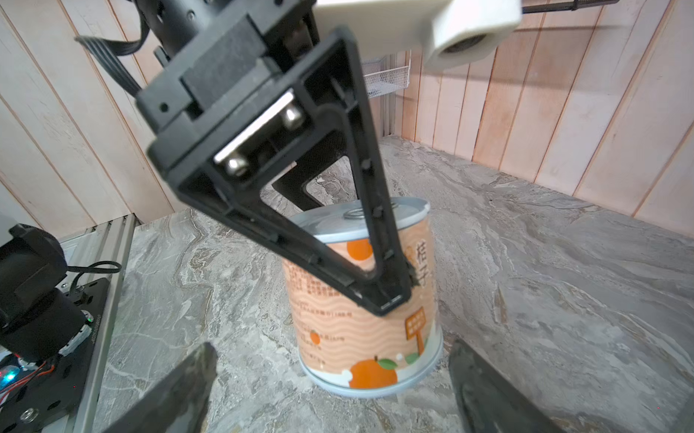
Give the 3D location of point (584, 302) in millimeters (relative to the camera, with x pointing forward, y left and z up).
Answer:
(298, -263, -90)

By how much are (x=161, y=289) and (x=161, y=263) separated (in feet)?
0.209

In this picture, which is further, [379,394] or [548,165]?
[548,165]

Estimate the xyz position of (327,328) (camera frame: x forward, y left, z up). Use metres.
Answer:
(0.098, 0.008, -0.041)

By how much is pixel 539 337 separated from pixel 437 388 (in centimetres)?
12.1

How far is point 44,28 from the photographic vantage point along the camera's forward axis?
362 millimetres

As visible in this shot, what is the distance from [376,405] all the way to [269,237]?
22.4cm

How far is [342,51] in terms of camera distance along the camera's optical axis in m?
0.063

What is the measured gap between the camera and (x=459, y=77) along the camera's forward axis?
58.7 centimetres

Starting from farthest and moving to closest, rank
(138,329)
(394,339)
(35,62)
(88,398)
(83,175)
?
(83,175) > (35,62) > (138,329) > (88,398) > (394,339)

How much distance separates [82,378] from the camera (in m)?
0.254

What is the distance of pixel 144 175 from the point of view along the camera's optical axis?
20.67 inches

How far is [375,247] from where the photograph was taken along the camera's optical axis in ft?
0.269

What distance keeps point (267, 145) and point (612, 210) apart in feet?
1.959

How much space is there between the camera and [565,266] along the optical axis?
33.8 centimetres

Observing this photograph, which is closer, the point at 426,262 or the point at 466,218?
the point at 426,262

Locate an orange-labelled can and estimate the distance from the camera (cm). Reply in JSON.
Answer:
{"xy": [362, 338], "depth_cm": 9.6}

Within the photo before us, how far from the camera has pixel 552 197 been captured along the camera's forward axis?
453 millimetres
